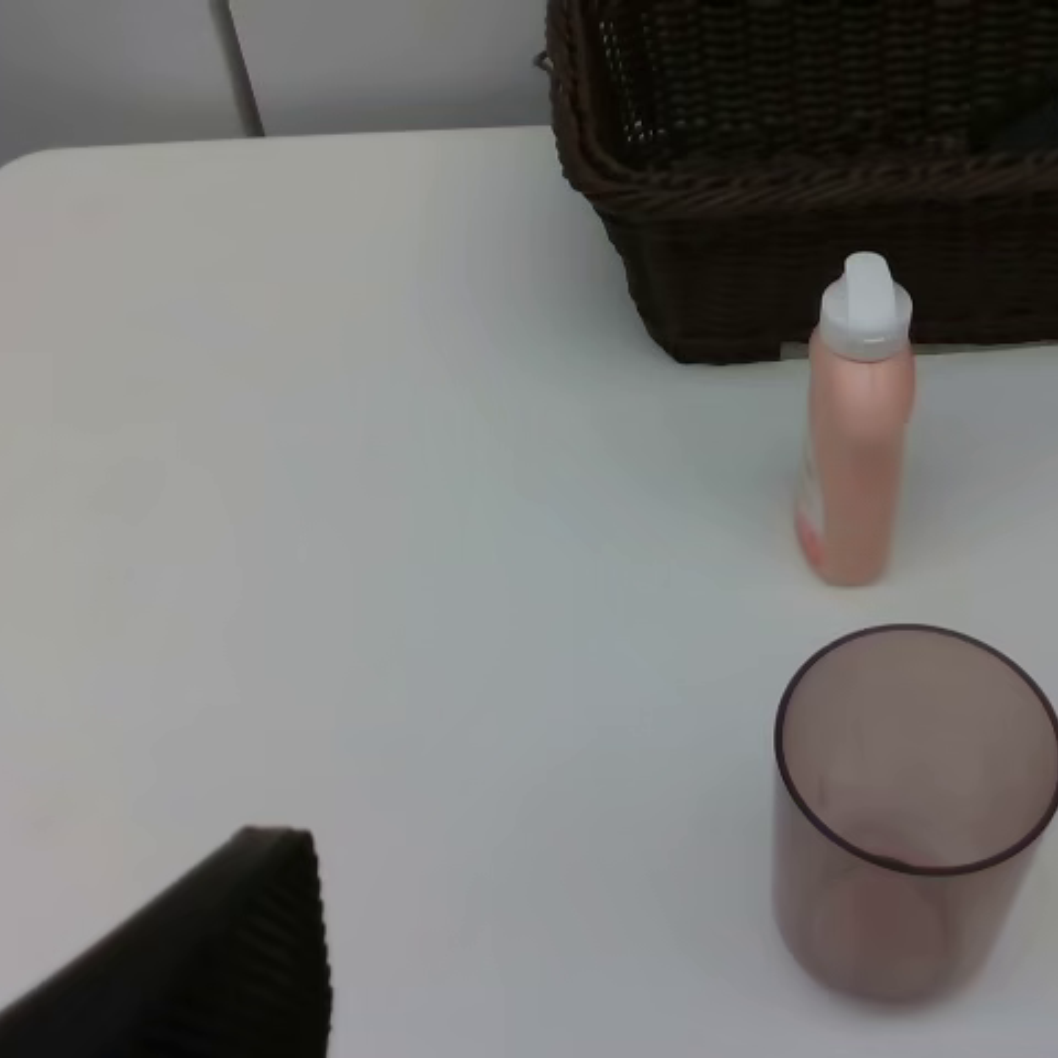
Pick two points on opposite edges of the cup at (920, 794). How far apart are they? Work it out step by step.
Actual span ≈ 10.2 cm
Edge pixels: (920, 627), (920, 997)
Span in the image = 997 - 627 = 370 px
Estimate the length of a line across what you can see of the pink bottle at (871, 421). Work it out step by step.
Actual span ≈ 3.1 cm
Edge pixels: (810, 416), (907, 424)
Span in the image = √((907 - 810)² + (424 - 416)²) = 97 px
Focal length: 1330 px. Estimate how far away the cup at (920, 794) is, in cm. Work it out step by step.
Depth = focal length · actual span / span in the image = 1330 · 10.2 / 370 = 36.7 cm
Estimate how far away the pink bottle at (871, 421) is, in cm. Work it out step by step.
Depth = focal length · actual span / span in the image = 1330 · 3.1 / 97 = 42.5 cm
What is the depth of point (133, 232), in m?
0.597
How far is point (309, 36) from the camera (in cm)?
64.0
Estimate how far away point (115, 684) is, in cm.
44.2
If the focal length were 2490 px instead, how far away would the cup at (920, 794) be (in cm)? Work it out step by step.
Depth = focal length · actual span / span in the image = 2490 · 10.2 / 370 = 68.6 cm
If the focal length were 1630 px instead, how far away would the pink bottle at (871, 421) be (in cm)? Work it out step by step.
Depth = focal length · actual span / span in the image = 1630 · 3.1 / 97 = 52.1 cm
